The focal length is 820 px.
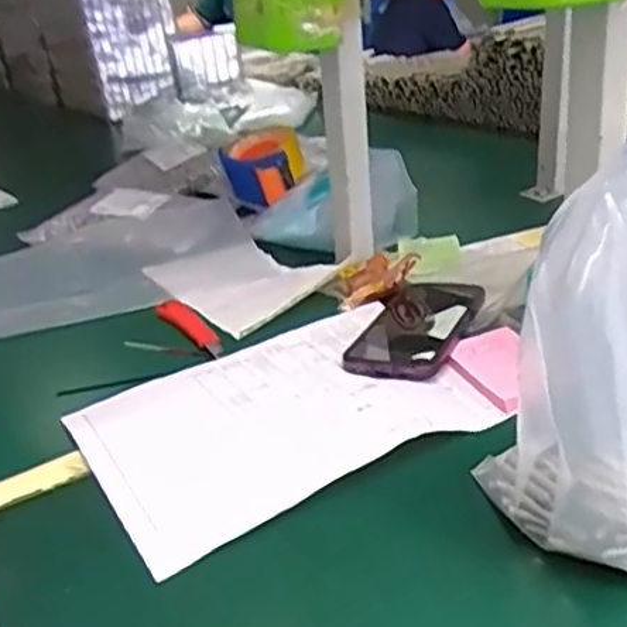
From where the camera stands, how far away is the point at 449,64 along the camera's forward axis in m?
1.656

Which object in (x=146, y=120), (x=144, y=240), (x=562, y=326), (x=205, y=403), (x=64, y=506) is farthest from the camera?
(x=146, y=120)

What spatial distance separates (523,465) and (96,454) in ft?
1.055

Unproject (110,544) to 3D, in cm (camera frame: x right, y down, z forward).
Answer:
(-12.3, 14.1, 50.8)

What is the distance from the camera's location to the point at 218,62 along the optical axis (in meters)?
1.961

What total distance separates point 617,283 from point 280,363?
35.1 centimetres

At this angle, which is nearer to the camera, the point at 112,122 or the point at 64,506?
the point at 64,506

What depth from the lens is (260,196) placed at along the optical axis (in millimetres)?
1036

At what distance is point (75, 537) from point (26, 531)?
0.035 metres

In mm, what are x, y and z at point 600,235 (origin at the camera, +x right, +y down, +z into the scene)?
(140, -38, 389)

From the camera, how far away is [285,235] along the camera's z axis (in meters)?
0.875

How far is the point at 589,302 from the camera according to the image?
1.299 ft

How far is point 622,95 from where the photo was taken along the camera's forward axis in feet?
1.781

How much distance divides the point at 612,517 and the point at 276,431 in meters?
0.254

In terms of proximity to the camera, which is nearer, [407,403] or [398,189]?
[407,403]

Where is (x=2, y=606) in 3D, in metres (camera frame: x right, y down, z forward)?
(-0.173, 0.164, 0.470)

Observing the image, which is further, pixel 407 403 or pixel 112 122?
pixel 112 122

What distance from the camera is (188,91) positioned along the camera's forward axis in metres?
1.902

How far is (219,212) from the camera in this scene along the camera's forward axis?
1.019 metres

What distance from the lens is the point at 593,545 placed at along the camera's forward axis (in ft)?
1.420

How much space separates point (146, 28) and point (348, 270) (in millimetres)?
1266

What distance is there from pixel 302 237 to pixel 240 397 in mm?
276

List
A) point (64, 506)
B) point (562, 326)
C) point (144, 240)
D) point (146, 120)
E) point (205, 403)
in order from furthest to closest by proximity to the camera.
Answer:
1. point (146, 120)
2. point (144, 240)
3. point (205, 403)
4. point (64, 506)
5. point (562, 326)
